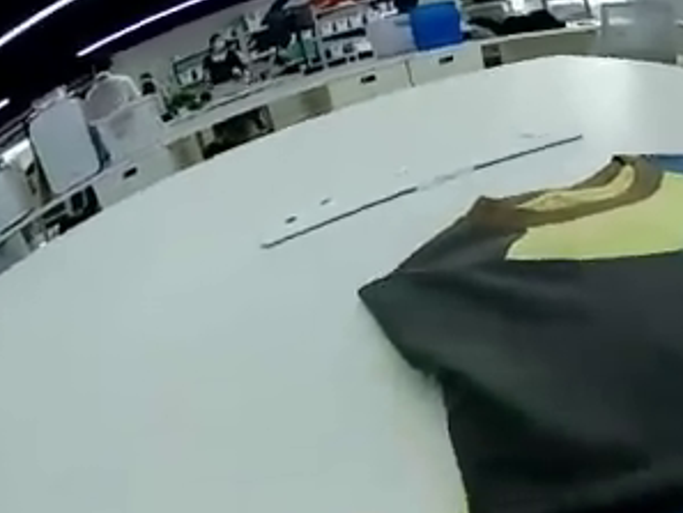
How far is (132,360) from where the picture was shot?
0.28m

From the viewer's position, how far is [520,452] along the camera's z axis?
4.82 inches

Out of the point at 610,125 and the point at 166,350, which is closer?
the point at 166,350

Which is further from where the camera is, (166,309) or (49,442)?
(166,309)

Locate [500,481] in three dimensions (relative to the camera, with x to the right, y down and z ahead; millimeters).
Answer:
(41, 61, 116)

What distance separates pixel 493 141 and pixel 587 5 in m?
4.50

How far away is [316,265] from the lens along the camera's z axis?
30.2 centimetres

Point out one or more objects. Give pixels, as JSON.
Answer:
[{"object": "white table", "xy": [44, 456]}]

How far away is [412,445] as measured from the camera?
0.15 metres

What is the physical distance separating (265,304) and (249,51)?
6124 mm

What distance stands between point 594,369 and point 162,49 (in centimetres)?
719.0

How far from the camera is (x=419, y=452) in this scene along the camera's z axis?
147mm

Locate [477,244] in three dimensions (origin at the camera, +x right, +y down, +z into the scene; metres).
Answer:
(0.070, -0.007, 0.246)

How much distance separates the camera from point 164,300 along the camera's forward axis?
1.121 feet

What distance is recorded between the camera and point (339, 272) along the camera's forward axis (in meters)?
0.28

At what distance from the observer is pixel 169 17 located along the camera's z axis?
235.09 inches

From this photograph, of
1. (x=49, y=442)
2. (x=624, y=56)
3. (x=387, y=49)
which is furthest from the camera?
(x=387, y=49)

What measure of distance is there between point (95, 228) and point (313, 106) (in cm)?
201.1
